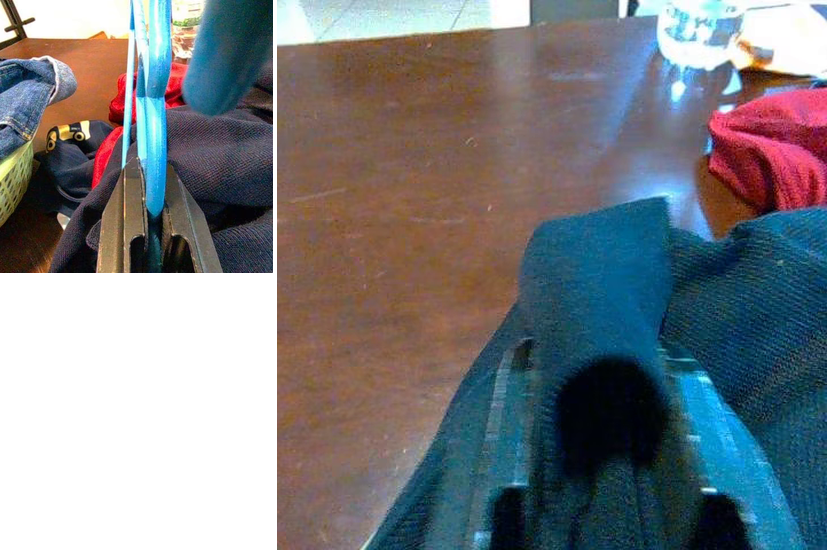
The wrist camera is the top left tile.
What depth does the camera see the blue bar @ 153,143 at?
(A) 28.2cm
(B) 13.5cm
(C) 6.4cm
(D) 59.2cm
C
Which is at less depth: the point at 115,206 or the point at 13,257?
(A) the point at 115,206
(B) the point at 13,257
A
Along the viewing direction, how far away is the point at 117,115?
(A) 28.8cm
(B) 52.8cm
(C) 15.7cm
A
